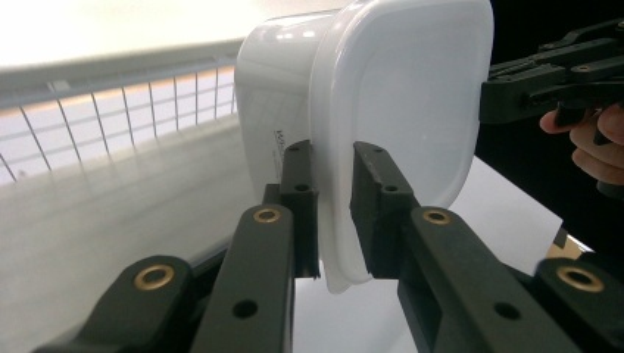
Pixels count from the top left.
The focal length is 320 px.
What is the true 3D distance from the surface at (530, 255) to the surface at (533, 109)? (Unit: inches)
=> I get 12.6 in.
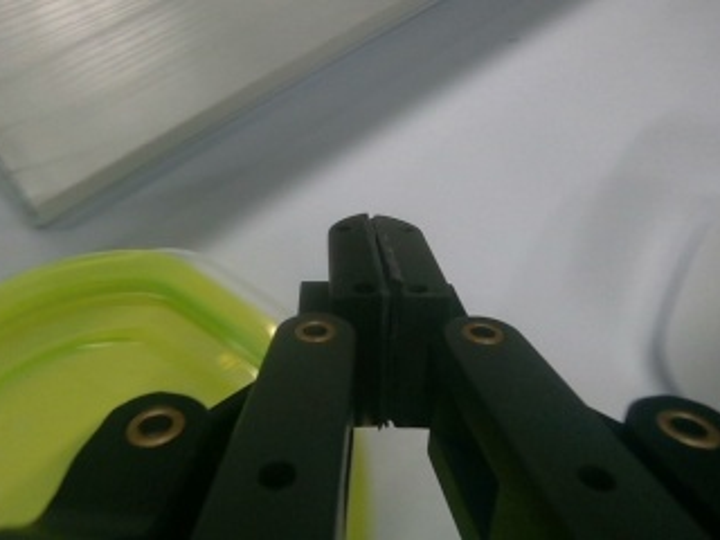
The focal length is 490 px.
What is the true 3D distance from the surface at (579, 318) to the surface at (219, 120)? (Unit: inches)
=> I get 6.2 in.
